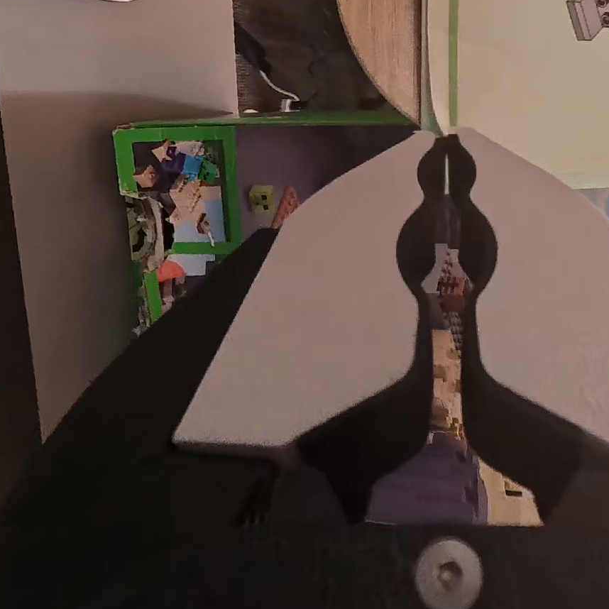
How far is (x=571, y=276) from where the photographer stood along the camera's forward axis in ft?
0.262

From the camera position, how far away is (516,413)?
69 mm

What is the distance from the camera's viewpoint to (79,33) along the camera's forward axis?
0.257 metres

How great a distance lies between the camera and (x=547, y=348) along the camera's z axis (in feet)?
0.237

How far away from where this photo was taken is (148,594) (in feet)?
0.197

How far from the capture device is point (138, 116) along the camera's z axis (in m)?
0.292

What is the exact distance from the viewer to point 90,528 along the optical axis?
2.75 inches

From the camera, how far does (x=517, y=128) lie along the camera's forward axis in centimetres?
13.4
